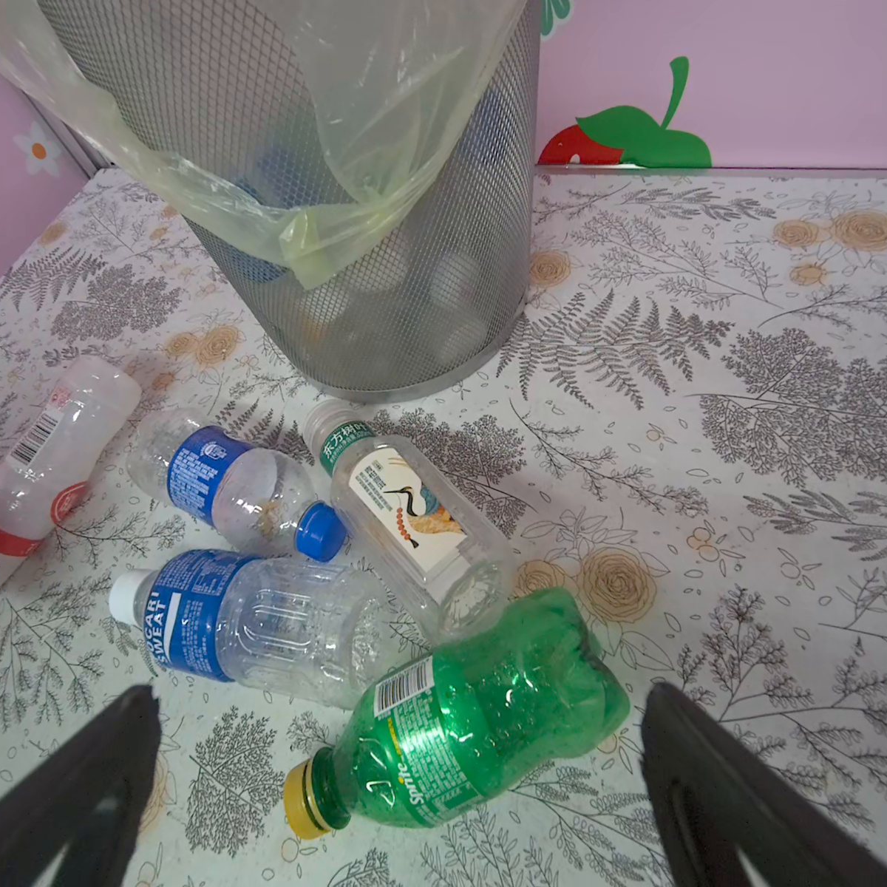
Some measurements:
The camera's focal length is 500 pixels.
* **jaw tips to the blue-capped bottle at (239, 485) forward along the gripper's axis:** 192 millimetres.
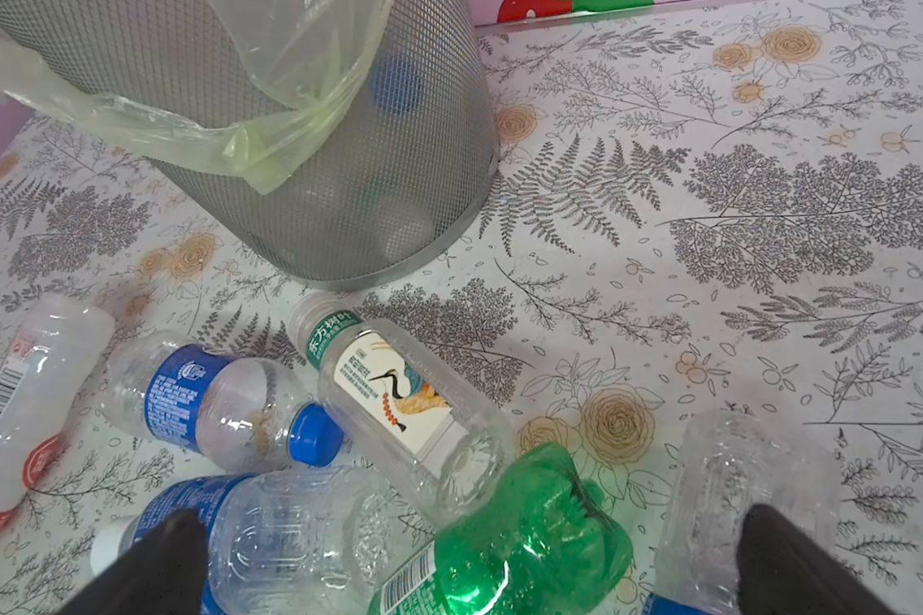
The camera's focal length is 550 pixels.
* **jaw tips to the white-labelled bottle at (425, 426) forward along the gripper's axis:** 128 millimetres.
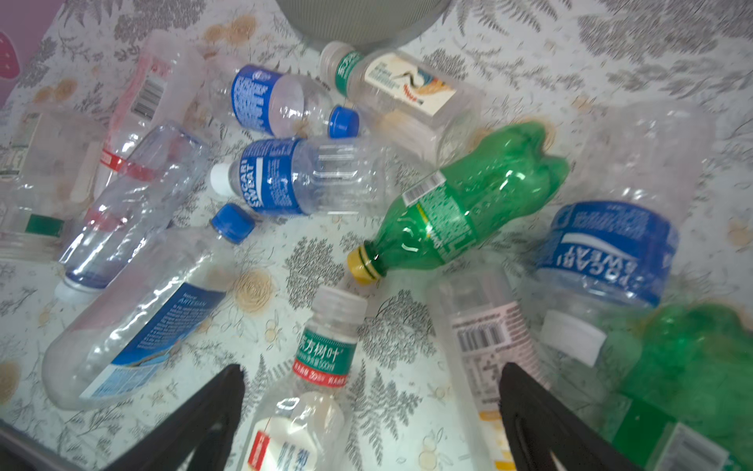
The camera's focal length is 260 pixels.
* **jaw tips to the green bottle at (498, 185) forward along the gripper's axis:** 102 millimetres.
